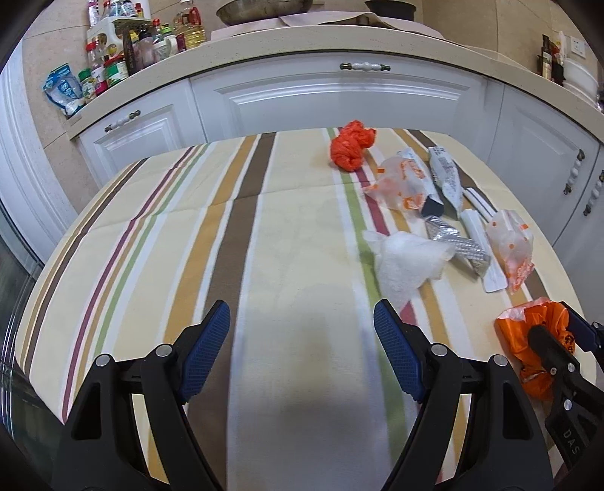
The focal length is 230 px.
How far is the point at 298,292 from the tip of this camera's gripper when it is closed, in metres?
0.041

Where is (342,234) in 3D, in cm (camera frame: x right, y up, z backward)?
(3.5, 0.9, -20.7)

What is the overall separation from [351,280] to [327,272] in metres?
0.020

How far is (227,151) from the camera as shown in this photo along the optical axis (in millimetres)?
376

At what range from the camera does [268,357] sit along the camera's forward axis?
13.8cm

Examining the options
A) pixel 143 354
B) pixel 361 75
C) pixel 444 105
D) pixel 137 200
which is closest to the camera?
pixel 143 354

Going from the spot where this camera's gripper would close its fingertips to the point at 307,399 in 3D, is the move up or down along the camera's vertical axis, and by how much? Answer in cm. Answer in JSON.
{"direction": "down", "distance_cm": 5.9}

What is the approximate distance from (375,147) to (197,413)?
0.387 metres

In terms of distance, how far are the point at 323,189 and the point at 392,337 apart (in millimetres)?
195

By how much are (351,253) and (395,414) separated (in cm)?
13.0

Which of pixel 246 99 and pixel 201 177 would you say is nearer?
pixel 201 177

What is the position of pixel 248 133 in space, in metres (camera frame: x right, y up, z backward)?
(-0.133, 0.267, -0.508)

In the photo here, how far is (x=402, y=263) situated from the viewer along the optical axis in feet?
0.481

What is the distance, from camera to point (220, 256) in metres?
0.203

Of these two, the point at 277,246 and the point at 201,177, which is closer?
the point at 277,246

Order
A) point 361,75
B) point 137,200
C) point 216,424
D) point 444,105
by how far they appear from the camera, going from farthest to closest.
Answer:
1. point 444,105
2. point 361,75
3. point 137,200
4. point 216,424

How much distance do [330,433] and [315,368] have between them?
1.74 inches

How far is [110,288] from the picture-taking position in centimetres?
18.4

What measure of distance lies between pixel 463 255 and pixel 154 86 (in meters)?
0.623

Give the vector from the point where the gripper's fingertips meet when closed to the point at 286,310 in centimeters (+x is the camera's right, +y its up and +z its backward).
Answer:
(-1.1, -1.3, -3.1)

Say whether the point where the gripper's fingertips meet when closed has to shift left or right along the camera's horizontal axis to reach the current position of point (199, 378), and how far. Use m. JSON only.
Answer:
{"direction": "left", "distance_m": 0.039}

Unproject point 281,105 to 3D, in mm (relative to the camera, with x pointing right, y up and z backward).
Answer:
(-50, 316, -464)

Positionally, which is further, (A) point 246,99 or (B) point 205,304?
(A) point 246,99

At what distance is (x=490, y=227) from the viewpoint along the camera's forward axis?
16.2cm

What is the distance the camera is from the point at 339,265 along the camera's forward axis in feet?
0.604

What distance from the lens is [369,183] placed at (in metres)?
0.258

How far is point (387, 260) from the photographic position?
154mm
